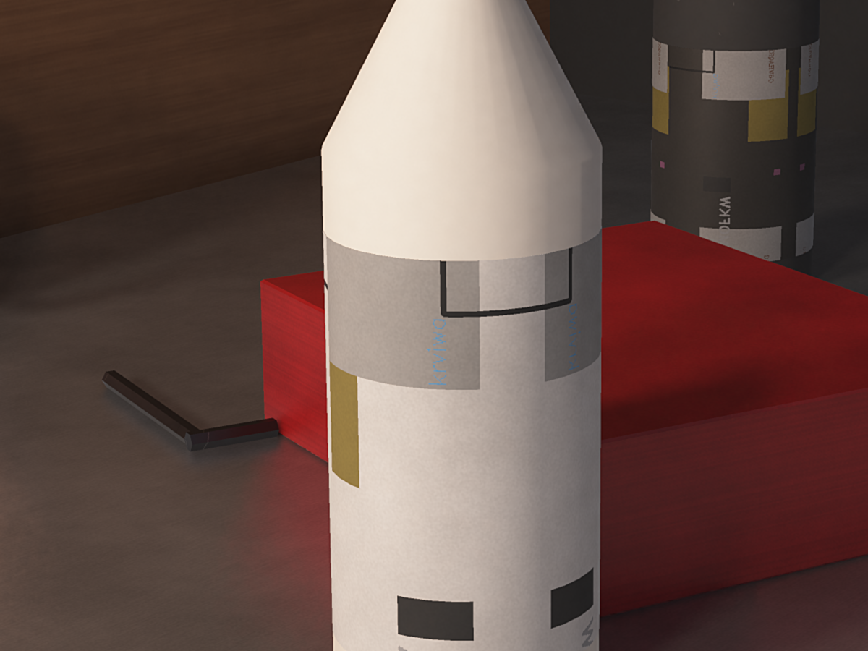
Q1. What's the range from the camera to the hex key seen at 184,427 in inches? Roughly is fine.
A1. roughly 33 in

Q2. Which has the lower depth value, the point at 708,164 or the point at 720,268?
A2. the point at 720,268

Q3. the depth at the point at 438,441 in inches? Roughly is fine.
A3. roughly 24 in

